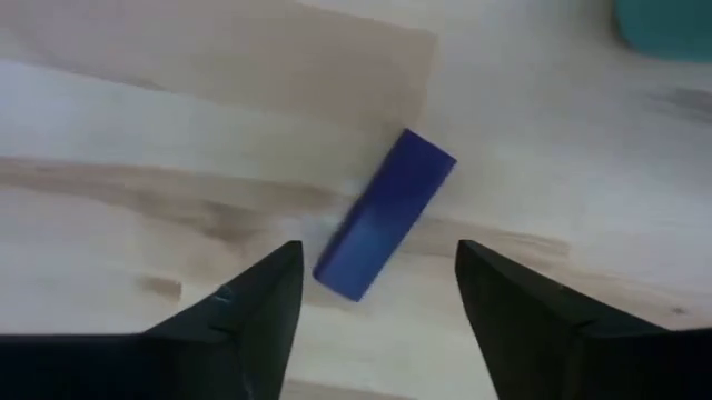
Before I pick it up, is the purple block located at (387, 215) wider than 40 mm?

No

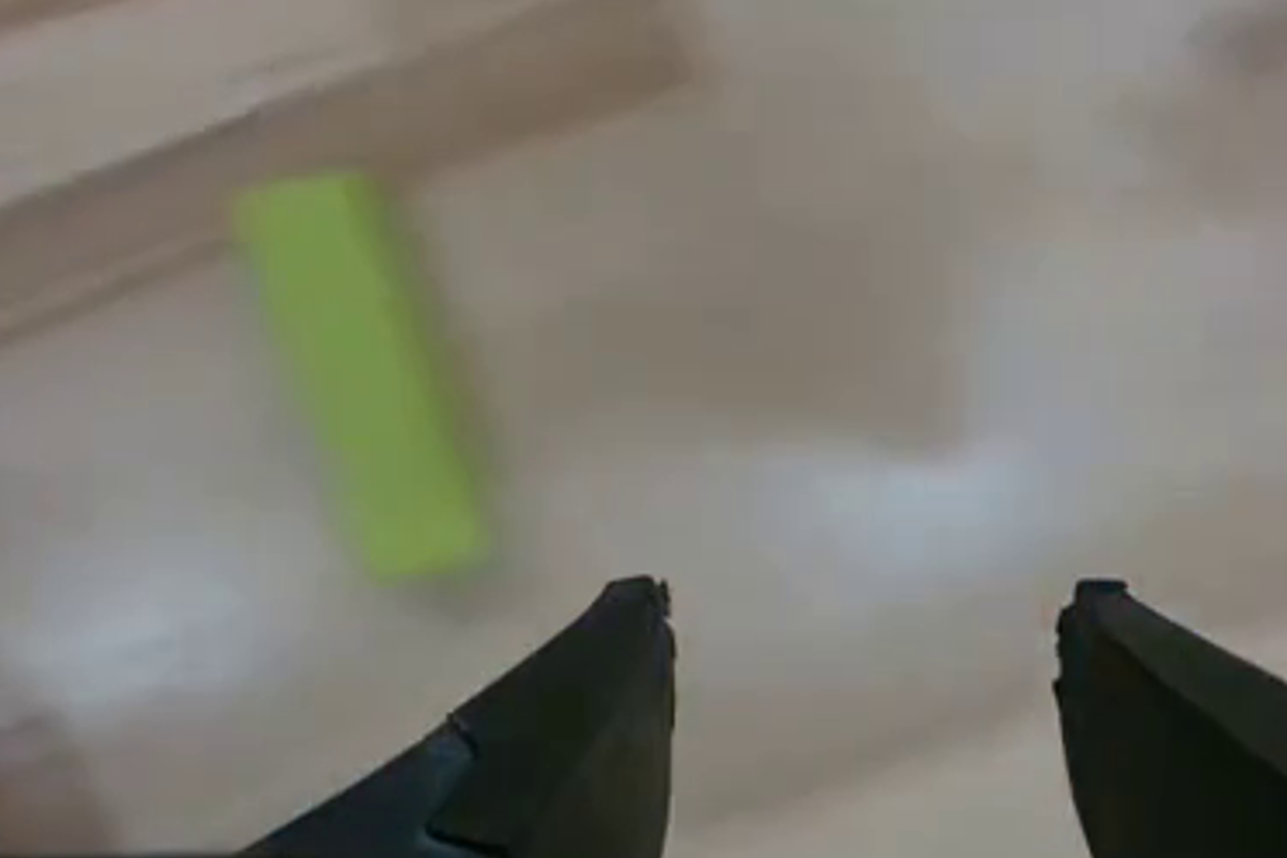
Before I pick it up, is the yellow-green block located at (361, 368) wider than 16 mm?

Yes

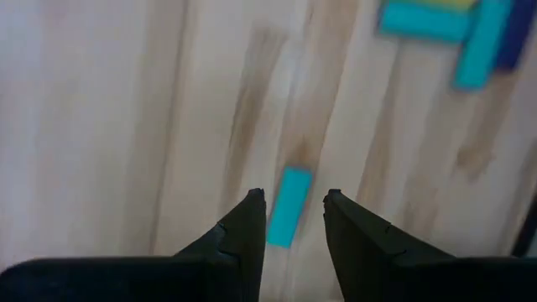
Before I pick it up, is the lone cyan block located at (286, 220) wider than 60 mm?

No

